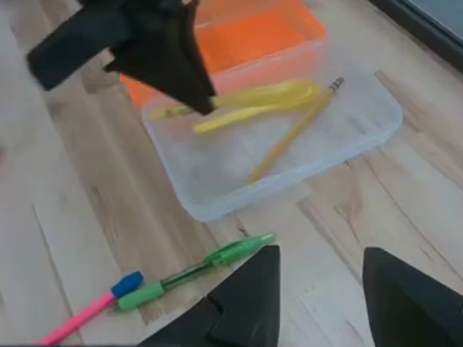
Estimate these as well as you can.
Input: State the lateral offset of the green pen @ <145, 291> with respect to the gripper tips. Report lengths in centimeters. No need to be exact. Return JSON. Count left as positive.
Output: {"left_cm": 12}
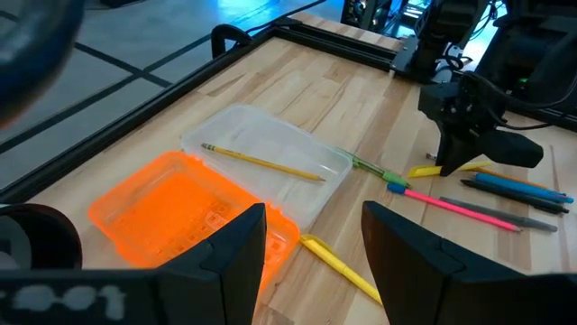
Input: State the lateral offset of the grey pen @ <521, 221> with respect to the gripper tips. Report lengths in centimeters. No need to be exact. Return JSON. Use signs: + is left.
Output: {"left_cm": -30}
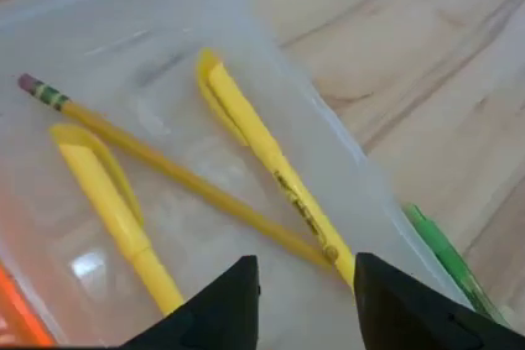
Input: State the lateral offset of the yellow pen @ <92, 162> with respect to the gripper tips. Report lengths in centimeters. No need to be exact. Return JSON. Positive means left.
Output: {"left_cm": 9}
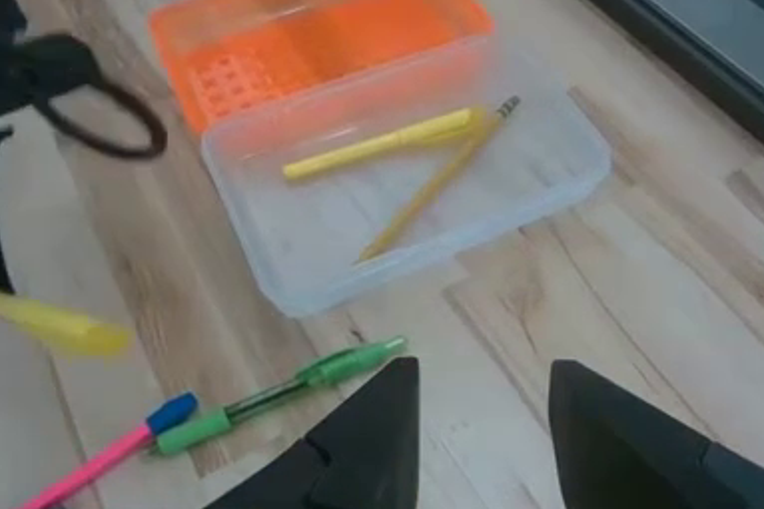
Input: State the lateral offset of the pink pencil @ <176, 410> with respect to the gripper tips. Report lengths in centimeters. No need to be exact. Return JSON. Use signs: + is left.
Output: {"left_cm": 14}
